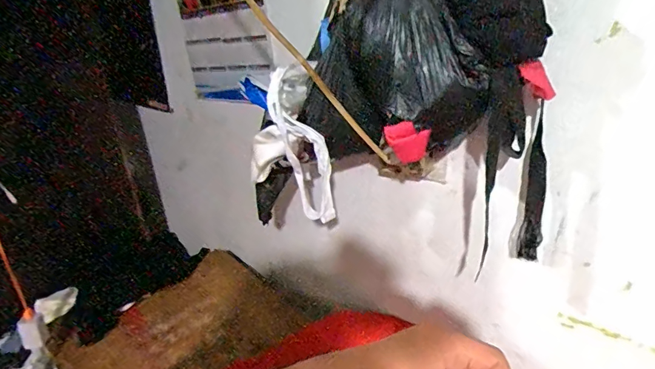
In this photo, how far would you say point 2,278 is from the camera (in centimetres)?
97.0

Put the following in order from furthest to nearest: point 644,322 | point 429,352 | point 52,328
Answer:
point 52,328 > point 644,322 > point 429,352

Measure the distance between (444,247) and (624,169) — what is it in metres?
0.322

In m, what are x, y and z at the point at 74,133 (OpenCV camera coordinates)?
(-0.469, -0.094, 0.804)

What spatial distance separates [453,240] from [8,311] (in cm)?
104.4

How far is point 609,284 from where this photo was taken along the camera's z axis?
617 mm

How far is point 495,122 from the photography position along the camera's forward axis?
0.569 metres

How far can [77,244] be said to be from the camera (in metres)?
1.100

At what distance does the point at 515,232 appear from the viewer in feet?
2.219

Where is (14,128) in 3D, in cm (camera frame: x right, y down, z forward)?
(-48.5, -8.6, 67.3)

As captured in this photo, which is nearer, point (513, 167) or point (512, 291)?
point (513, 167)

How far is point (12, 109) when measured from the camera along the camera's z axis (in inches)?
23.54

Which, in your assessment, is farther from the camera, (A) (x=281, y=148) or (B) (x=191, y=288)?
(B) (x=191, y=288)

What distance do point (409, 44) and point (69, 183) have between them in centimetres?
78.5

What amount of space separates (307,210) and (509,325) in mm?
402

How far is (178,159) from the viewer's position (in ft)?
4.234

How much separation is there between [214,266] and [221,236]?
0.324 metres

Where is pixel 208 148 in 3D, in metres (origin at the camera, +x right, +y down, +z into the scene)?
(-0.347, -0.104, 1.272)

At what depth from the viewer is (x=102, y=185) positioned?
102.6cm

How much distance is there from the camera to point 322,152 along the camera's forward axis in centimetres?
69.3

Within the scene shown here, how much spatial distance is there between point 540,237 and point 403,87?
1.005 feet

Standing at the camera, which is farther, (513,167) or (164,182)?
(164,182)

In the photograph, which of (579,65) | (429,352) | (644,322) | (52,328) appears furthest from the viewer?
(52,328)
